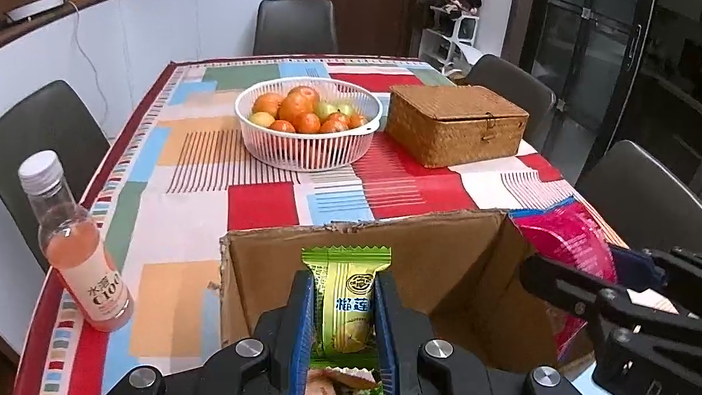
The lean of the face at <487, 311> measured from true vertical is 3 deg.
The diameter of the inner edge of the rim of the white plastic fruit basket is 251 mm.
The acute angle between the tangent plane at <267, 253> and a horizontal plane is 87 deg.
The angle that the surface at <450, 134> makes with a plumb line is 3 deg.
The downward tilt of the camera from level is 37 deg.
